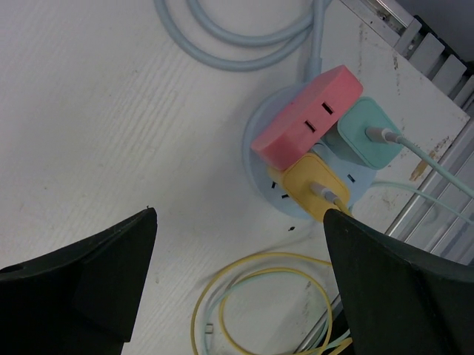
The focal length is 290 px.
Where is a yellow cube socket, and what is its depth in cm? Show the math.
Location: (309, 169)
Edges: (294, 199), (327, 166)
Size in pixels = √((327 − 294)² + (199 − 166)²) = 47 px
Real size ≈ 3.0 cm
Distance = focal length × real size / size in pixels = 290 × 3.0 / 47 = 18.5 cm
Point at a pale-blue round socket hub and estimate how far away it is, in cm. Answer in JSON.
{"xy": [275, 103], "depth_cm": 21.7}
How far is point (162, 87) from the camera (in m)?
0.21
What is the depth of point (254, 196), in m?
0.24
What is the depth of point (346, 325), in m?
0.27
